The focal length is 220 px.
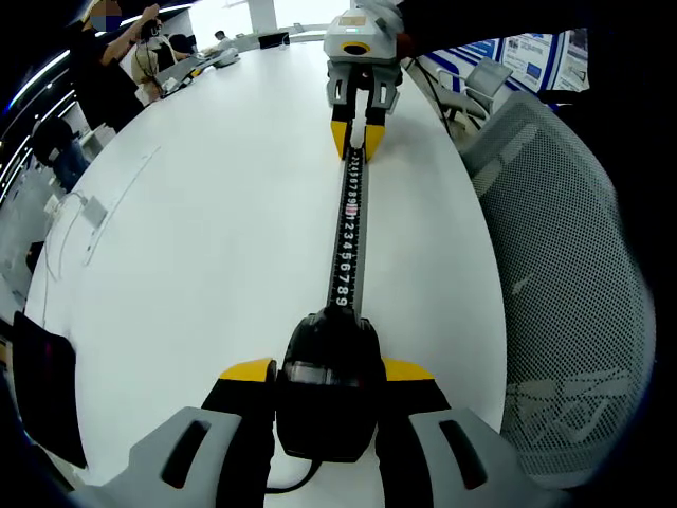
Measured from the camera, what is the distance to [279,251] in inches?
8.14

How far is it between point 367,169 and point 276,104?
0.298 metres

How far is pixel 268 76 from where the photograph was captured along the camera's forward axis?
0.522m

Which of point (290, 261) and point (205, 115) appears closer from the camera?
point (290, 261)

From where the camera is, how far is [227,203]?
239 mm

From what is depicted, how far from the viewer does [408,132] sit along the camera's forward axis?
1.006ft

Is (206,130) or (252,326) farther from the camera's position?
(206,130)

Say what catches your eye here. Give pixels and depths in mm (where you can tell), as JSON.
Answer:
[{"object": "mesh chair", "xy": [561, 274]}, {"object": "black tape measure case", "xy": [328, 372], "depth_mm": 85}]

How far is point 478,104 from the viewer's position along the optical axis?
1092 millimetres

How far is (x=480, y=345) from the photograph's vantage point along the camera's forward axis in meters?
0.158

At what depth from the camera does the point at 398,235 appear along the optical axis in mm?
212

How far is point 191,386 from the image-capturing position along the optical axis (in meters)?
0.144

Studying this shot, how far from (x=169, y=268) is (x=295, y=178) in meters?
0.181

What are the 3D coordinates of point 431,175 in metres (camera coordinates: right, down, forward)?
(0.124, -0.108, 0.255)

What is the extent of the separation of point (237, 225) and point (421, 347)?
0.213 metres

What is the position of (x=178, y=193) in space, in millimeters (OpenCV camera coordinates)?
(-227, -96, 258)

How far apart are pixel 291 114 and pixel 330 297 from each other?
0.347 meters

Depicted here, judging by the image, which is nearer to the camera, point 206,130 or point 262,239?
point 262,239
